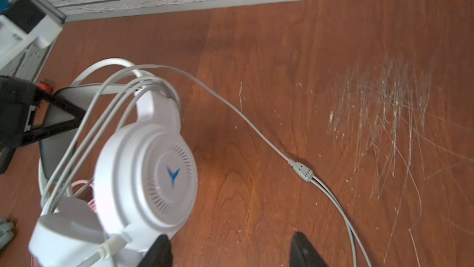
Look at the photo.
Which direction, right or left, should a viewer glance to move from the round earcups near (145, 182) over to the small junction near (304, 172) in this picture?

right

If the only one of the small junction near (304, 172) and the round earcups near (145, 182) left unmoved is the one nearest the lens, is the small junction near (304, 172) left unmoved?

no

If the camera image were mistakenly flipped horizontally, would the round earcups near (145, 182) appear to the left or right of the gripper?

right

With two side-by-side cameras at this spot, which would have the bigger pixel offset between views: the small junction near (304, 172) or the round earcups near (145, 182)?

the round earcups

